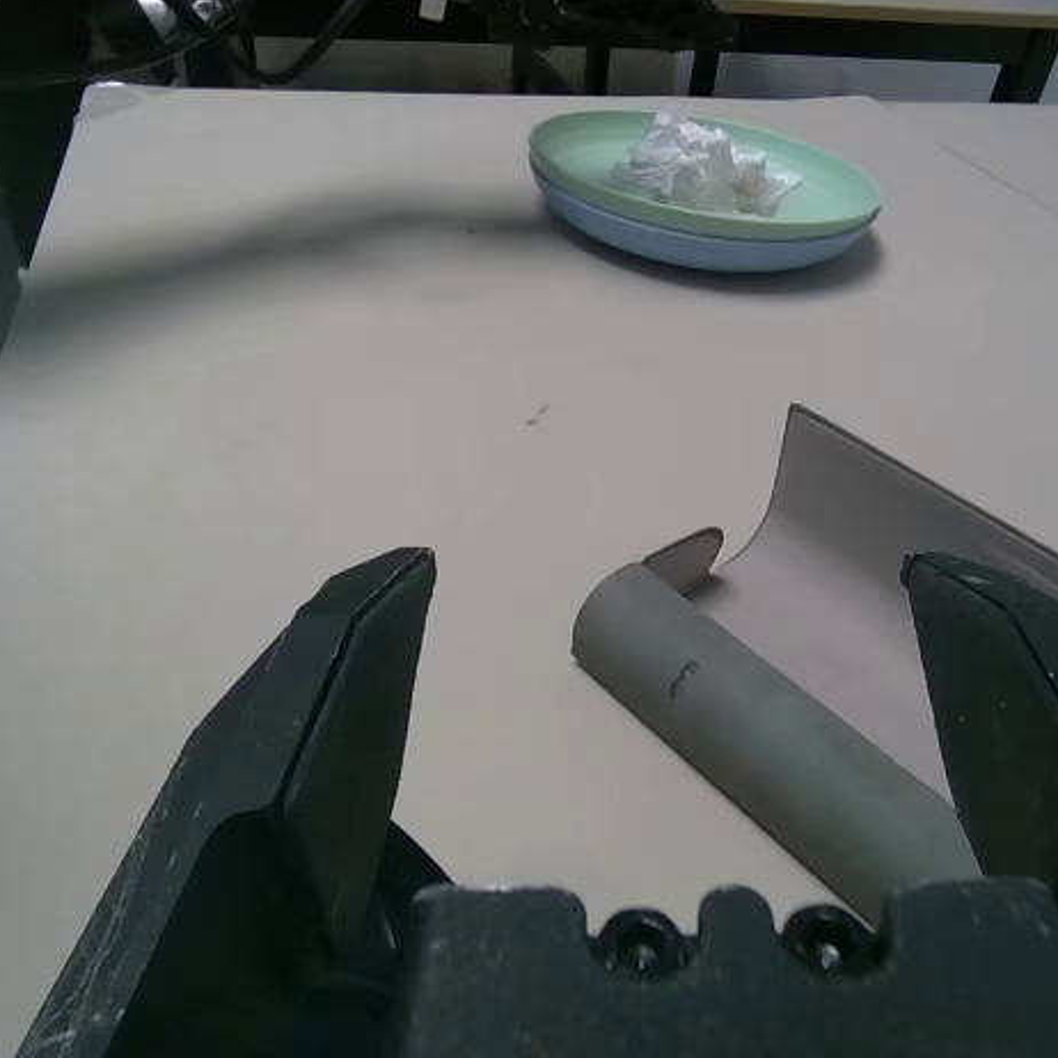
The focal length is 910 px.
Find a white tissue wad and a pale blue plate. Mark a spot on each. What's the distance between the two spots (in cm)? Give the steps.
White tissue wad: pixel (685, 163), depth ≈ 42.2 cm
Pale blue plate: pixel (690, 250), depth ≈ 42.5 cm
Difference across the image ≈ 4.0 cm
Depth difference = 42.5 − 42.2 = 0.3 cm
Distance = √(difference across the image² + depth difference²) = √(4.0² + 0.3²) = 4.0 cm
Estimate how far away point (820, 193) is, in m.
0.52
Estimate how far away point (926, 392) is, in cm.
37.7
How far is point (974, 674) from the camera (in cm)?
10.4
